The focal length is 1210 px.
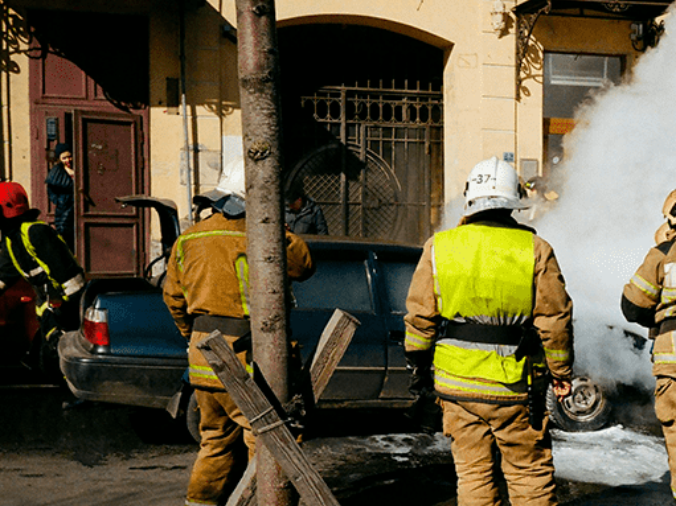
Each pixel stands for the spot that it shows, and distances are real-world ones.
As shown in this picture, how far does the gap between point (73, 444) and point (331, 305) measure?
1863mm

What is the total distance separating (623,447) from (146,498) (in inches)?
117

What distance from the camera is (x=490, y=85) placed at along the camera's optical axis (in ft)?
49.5

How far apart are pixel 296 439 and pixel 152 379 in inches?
184

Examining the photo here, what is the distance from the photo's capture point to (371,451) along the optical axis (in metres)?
7.64

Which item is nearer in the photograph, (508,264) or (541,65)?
(508,264)

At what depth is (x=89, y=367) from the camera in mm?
7630

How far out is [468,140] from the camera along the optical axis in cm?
1514

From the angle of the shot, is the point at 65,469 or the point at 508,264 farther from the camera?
the point at 65,469

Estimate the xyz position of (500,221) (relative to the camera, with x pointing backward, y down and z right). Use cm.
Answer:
(-490, -13, 67)

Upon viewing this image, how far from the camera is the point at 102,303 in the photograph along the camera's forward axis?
7.72m

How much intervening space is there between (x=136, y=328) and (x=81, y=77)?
7425mm

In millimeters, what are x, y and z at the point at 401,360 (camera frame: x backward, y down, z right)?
(-7826, 694, 422)

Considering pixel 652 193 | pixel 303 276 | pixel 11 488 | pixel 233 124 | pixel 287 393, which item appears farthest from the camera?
pixel 233 124

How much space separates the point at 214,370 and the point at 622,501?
13.2ft

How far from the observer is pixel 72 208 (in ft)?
46.4

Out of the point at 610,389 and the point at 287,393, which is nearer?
the point at 287,393

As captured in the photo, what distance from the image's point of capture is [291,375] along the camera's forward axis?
3075 millimetres

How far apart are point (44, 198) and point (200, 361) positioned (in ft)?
31.3

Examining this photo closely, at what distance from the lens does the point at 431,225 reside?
50.9 ft

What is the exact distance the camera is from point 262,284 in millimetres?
2948

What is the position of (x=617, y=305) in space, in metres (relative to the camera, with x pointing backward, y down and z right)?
(-8.50, 0.38, 2.01)

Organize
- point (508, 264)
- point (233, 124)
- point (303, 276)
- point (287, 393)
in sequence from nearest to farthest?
point (287, 393)
point (508, 264)
point (303, 276)
point (233, 124)
